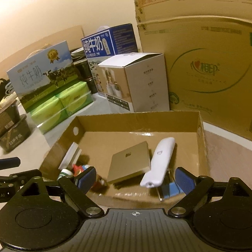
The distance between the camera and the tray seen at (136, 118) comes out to 356 mm.
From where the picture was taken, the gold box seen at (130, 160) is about 273 mm away.
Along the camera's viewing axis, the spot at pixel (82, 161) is 349 mm out.
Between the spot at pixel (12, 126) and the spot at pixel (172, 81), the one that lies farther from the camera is the spot at pixel (12, 126).
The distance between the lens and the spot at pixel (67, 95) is 531 mm.
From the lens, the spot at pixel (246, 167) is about 215 mm away.
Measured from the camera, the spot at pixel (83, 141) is 411 mm away.
